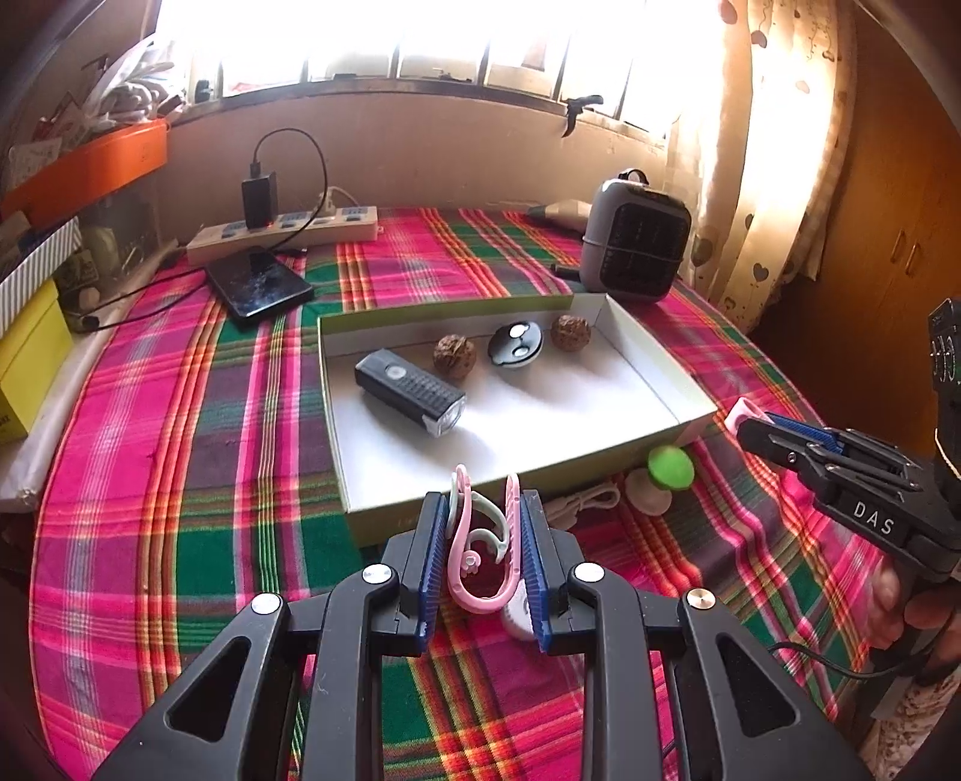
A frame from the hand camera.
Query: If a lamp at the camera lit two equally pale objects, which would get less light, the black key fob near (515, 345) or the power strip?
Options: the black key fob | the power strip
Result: the power strip
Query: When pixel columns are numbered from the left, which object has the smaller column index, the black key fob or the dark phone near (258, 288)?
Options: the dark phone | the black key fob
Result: the dark phone
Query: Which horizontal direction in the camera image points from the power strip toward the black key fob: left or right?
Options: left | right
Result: right
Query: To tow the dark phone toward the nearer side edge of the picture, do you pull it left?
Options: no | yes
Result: yes
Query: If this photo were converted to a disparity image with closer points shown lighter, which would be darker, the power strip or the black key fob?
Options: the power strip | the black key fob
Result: the power strip
